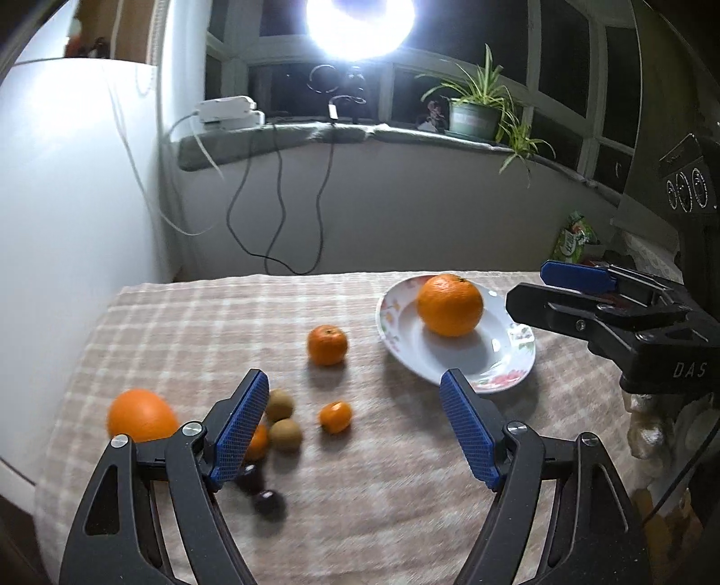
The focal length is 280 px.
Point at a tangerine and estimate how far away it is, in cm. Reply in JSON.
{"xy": [328, 344], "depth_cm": 24.7}
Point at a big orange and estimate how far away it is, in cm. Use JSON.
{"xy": [450, 303], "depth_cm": 26.4}
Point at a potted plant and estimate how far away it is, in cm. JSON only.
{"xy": [474, 117], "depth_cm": 55.8}
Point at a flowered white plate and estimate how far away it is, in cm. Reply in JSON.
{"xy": [468, 360], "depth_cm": 26.9}
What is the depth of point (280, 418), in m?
0.197
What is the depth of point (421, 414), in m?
0.222
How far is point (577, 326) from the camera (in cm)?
8.2
